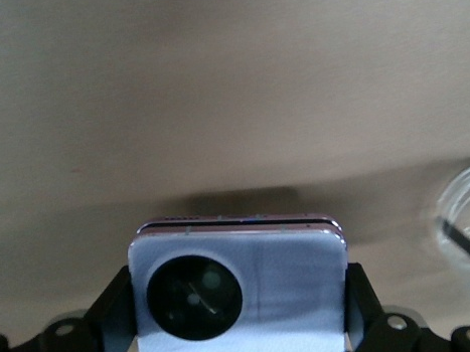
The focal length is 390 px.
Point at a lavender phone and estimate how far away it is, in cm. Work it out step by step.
Pixel: (238, 288)
Edge pixels: (135, 293), (343, 293)
Apparent span = 343 - 135 = 208 px
Real span ≈ 7.1 cm
Distance from the camera = focal length * real span / apparent span = 390 * 7.1 / 208 = 13.3 cm
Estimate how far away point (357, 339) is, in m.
0.12
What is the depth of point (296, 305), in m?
0.13
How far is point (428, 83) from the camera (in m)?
0.14
